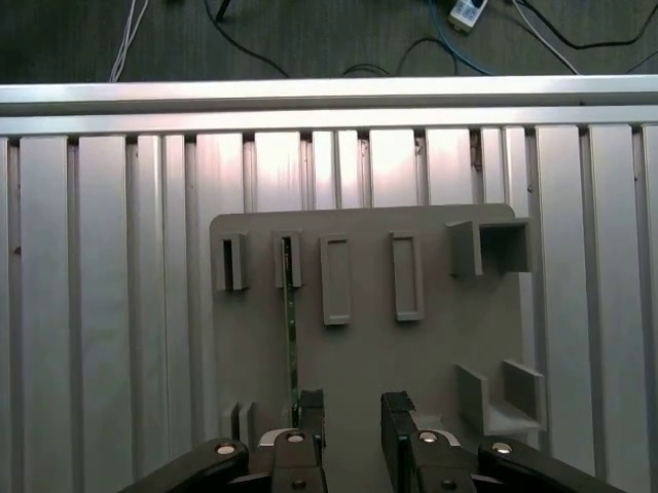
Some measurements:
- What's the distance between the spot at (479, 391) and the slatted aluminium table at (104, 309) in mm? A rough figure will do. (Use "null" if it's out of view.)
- Approximately 246 millimeters.
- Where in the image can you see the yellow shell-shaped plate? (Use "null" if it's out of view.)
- null
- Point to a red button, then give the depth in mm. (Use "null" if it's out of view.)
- null
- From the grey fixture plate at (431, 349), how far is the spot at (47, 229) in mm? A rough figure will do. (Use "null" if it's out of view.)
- 272 millimeters
